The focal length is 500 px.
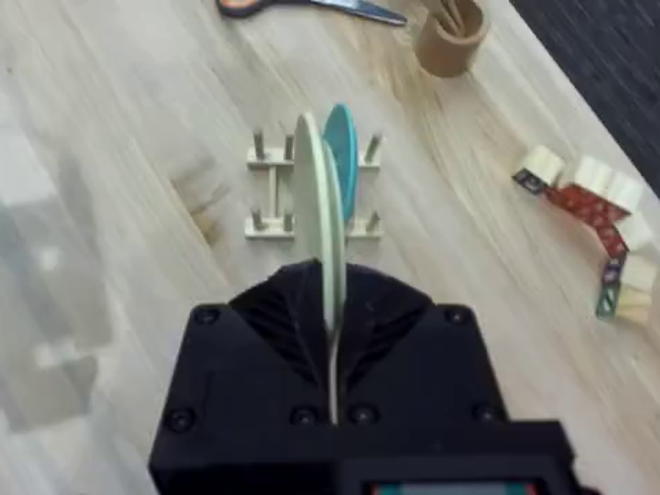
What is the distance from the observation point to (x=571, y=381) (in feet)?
1.528

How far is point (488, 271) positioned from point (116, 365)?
34.7 centimetres

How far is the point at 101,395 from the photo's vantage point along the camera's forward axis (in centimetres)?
42.8

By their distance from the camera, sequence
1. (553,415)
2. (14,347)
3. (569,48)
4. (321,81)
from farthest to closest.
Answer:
(569,48) > (321,81) > (553,415) > (14,347)

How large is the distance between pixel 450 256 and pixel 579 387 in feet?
0.548

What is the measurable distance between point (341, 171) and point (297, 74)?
0.174m

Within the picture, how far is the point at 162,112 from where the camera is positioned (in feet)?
1.584

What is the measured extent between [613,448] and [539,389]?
0.083 meters

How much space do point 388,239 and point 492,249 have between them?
0.102 meters

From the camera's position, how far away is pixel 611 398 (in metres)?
0.466

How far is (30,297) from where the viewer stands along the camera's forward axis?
0.438 meters

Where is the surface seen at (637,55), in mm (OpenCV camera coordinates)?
(955, -598, 1556)

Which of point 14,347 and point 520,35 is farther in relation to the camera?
point 520,35

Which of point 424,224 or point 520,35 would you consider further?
point 520,35

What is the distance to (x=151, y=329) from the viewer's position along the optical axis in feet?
1.450

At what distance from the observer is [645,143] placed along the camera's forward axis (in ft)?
4.900

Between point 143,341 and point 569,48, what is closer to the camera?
point 143,341

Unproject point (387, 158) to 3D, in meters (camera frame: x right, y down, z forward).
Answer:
(0.056, -0.088, 0.494)

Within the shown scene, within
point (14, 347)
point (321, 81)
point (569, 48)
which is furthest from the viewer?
point (569, 48)

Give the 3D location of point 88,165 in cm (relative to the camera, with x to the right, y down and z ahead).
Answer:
(-22.5, -7.6, 46.6)

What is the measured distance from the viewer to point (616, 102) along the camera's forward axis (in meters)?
1.515

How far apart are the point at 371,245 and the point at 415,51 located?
211 millimetres

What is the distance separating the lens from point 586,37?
1555 mm
